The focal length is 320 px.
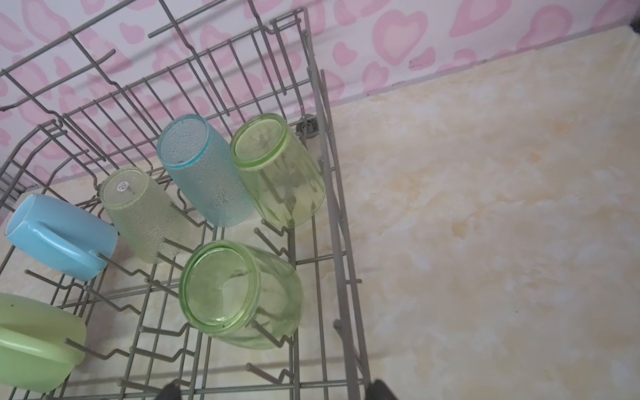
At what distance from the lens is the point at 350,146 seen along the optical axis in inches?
18.19

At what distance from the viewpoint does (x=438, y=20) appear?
0.483 metres

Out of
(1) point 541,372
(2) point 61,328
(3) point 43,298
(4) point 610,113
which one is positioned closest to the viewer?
(1) point 541,372

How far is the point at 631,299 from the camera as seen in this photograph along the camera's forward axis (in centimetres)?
28.5

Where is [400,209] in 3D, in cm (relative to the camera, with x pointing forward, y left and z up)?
(38.2, -8.8, -1.2)

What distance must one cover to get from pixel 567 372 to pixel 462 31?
0.413 metres

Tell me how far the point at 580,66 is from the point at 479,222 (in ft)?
0.796

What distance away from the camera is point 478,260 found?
1.077ft

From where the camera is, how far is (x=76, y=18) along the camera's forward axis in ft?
1.446

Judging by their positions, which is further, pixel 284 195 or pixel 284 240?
pixel 284 240

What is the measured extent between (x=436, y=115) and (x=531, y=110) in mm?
99

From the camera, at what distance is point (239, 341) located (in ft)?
0.712

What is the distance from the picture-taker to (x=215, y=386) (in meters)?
0.302

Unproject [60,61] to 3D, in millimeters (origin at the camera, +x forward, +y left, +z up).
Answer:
(483, 439, 220)

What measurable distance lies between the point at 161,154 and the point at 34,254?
0.719 ft

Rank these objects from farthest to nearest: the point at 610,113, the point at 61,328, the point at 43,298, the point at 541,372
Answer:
the point at 43,298 > the point at 610,113 > the point at 61,328 > the point at 541,372

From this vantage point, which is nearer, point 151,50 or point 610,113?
point 610,113

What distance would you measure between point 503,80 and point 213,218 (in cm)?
40.8

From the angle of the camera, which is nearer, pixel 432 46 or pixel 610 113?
pixel 610 113

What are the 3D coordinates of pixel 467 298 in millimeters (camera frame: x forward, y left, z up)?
(309, -131, -85)

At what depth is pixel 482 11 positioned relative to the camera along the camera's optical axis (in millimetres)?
478

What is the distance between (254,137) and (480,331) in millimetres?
258

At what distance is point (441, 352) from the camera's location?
28.6 centimetres
